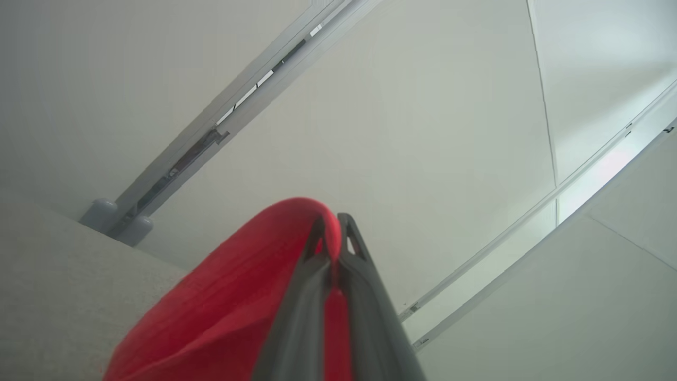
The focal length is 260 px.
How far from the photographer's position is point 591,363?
0.679 m

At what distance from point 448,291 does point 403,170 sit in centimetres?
62.6

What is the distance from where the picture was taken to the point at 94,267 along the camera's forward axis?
9.61 inches

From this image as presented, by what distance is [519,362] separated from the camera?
0.765 m

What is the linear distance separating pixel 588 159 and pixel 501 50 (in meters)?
0.763

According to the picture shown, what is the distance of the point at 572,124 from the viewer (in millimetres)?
882

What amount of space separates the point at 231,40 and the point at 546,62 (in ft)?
2.728

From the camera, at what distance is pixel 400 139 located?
0.666 m

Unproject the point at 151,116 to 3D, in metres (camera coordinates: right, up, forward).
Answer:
(-0.325, 0.149, 0.442)

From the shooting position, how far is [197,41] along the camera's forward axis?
1.354 feet

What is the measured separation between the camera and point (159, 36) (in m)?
0.391

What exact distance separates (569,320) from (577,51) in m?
0.810

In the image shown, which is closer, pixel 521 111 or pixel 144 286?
pixel 144 286

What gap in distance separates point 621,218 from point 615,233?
55 mm

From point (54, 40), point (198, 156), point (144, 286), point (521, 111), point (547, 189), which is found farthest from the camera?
point (547, 189)

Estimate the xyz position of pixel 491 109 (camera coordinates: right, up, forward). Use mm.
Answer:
(437, 264, 724)

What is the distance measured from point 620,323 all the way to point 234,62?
1.178m

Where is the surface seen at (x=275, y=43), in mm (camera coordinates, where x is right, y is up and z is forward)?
(-112, 287, 461)

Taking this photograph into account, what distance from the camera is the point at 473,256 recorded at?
1.079 m

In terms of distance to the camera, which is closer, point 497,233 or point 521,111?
point 521,111

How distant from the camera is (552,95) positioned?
779mm

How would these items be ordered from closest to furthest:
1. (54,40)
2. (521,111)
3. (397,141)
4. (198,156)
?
(54,40)
(198,156)
(397,141)
(521,111)
